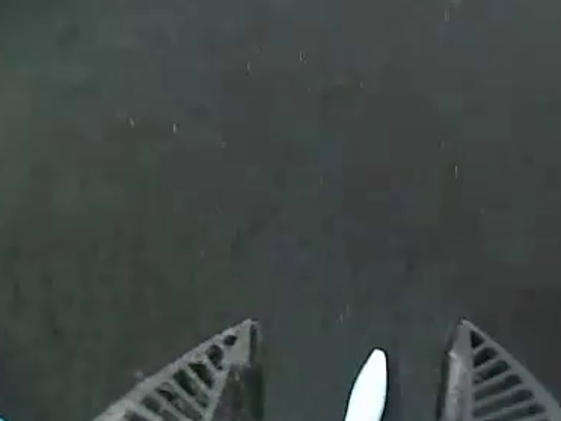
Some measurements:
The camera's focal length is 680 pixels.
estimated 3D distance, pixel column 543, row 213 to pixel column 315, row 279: 8.8 cm
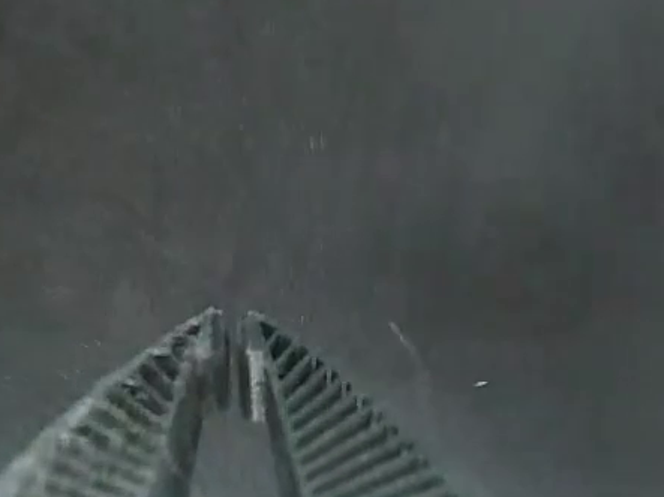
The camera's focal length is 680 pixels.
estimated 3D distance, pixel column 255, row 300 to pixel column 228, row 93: 6.8 cm
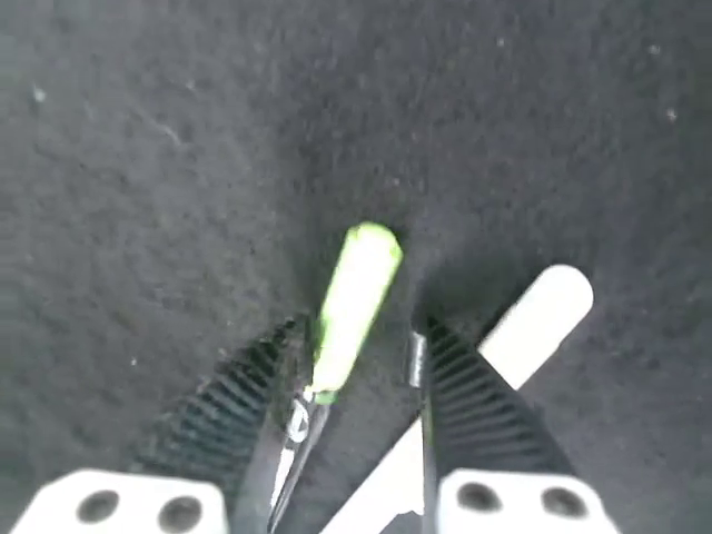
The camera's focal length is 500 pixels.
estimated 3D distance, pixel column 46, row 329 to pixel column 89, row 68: 7.4 cm
